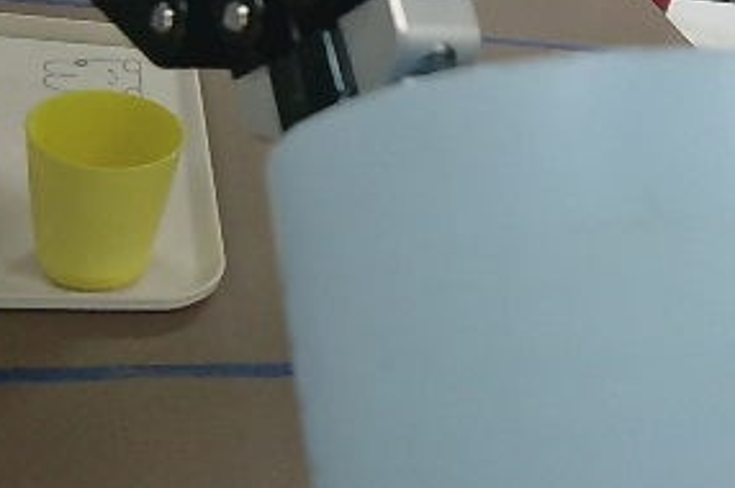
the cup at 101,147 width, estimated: 7 cm
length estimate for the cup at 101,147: 10 cm
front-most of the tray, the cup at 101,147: the cup
